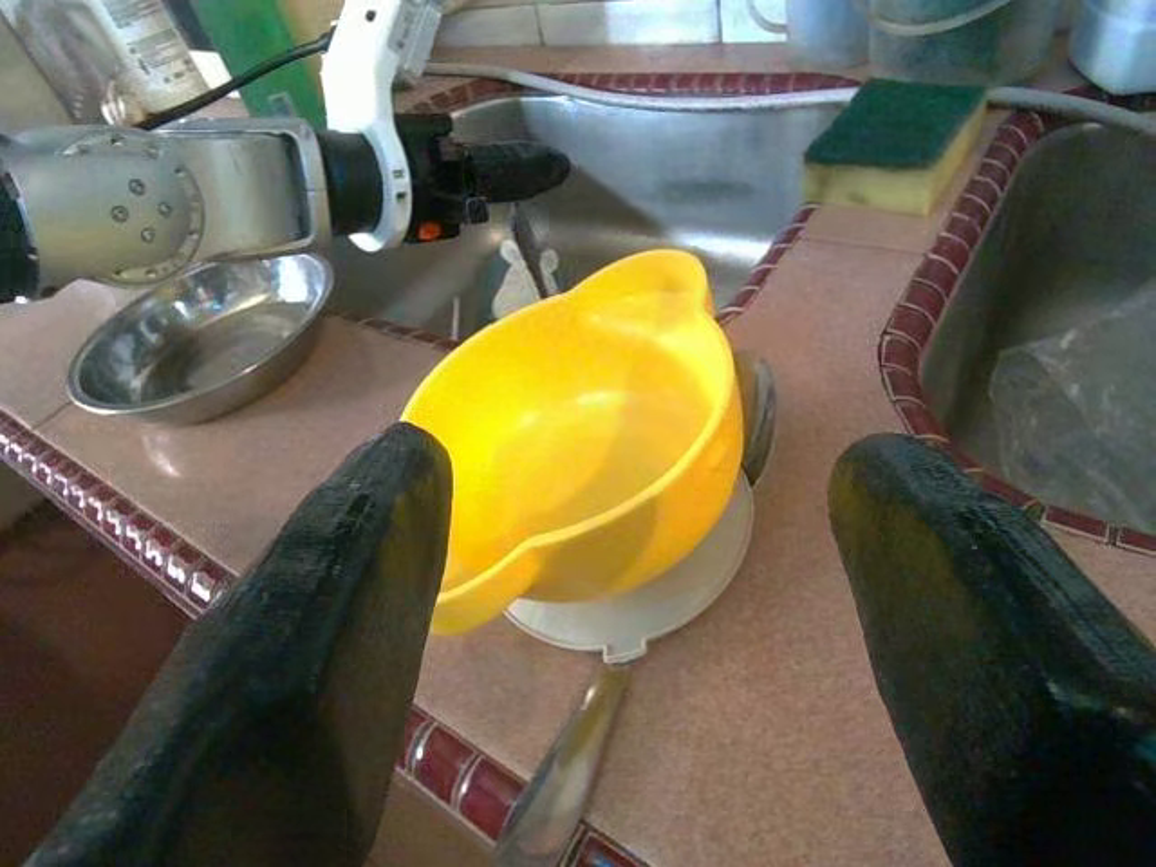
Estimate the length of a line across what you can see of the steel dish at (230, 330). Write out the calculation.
True size: about 13.7 cm
Opposite edges: (81, 405), (333, 279)
Size in pixels = sqrt((333 - 81)^2 + (405 - 279)^2) = 282 px
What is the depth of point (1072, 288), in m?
0.453
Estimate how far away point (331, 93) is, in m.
0.335
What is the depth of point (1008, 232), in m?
0.401
